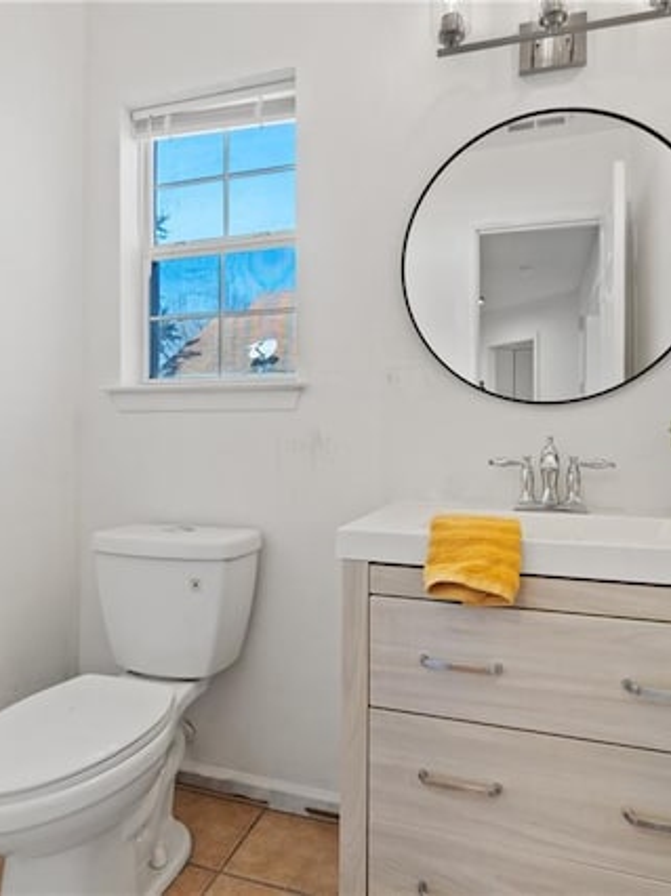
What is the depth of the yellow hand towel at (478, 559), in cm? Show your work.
Edges: (425, 559), (522, 559)
Physical span ≈ 16.6 cm
Span in the image = 522 - 425 = 97 px
Focal length ≈ 600 px
Distance from the camera = focal length × physical span / span in the image = 600 × 16.6 / 97 = 102.7 cm
